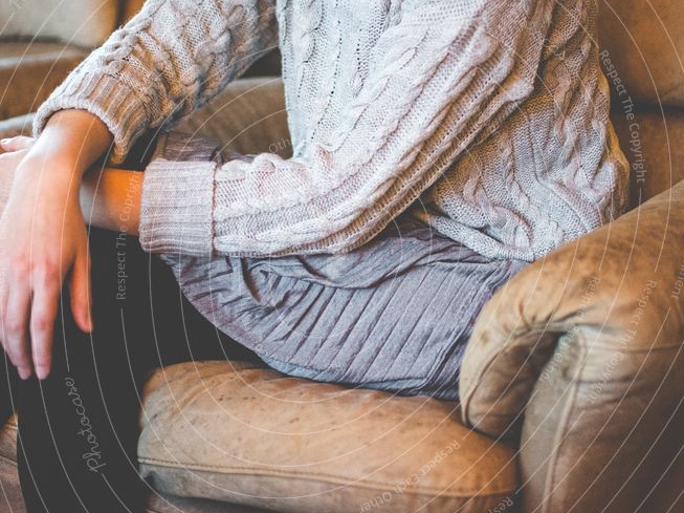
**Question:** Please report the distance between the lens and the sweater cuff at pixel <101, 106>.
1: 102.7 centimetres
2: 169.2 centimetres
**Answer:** 1

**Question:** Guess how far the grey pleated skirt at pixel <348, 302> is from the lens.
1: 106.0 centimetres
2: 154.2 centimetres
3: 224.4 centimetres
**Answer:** 1

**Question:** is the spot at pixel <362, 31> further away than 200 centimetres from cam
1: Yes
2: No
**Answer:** 2

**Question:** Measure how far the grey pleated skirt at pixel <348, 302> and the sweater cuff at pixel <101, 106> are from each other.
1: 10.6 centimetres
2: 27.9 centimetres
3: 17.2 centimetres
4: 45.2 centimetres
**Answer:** 2

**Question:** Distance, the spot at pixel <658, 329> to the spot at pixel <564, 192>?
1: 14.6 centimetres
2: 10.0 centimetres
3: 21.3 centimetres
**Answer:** 3

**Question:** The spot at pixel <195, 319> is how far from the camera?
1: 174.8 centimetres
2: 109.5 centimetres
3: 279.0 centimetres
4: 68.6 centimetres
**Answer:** 2

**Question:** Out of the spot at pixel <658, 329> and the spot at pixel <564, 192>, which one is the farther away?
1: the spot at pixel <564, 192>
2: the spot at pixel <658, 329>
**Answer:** 1

